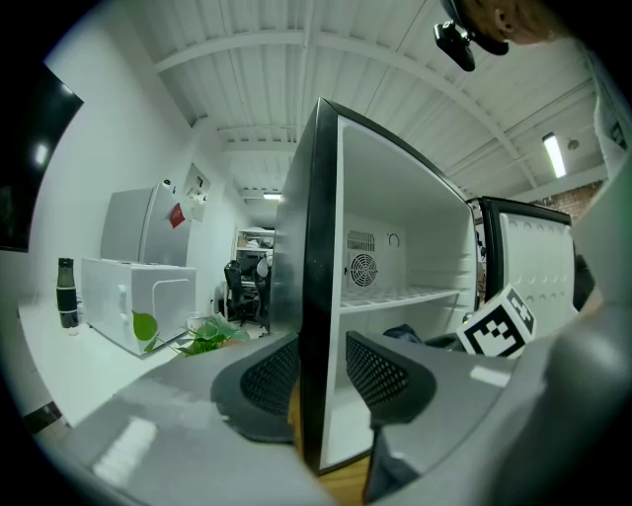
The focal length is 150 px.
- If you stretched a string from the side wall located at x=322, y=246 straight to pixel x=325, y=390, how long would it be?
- roughly 120 mm
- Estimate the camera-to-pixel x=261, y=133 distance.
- roughly 1747 mm
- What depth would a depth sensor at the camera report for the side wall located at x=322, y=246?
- roughly 103 mm
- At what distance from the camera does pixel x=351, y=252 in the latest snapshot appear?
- roughly 359 mm
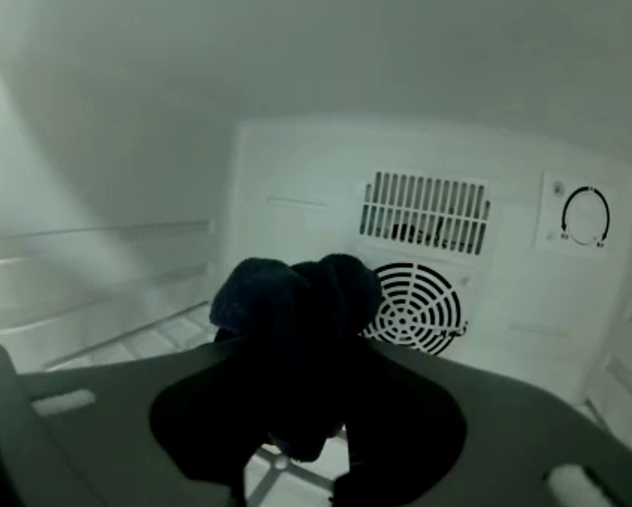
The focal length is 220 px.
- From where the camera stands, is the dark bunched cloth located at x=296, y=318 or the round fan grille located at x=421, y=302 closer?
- the dark bunched cloth
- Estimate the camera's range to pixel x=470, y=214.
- roughly 133 mm
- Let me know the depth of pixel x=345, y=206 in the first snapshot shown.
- roughly 320 mm
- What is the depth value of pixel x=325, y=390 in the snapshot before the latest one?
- roughly 101 mm
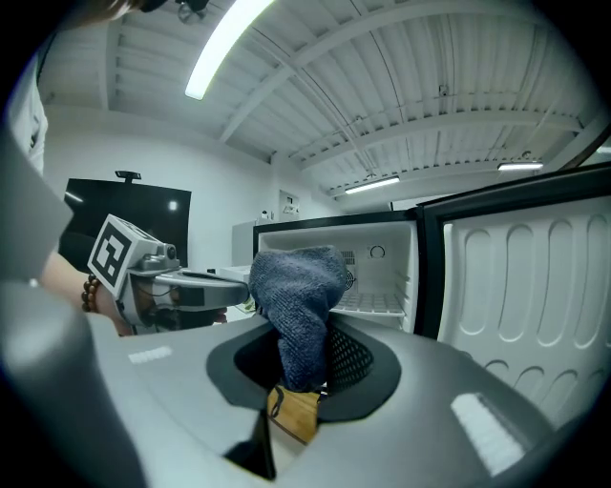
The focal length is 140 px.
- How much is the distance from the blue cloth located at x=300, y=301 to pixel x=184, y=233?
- roughly 1511 mm
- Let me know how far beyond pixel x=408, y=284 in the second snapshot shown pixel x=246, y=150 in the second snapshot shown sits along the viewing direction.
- roughly 36 mm
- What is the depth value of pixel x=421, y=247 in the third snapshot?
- roughly 190 mm
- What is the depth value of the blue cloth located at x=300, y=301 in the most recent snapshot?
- roughly 78 mm
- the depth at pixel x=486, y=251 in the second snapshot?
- roughly 133 mm
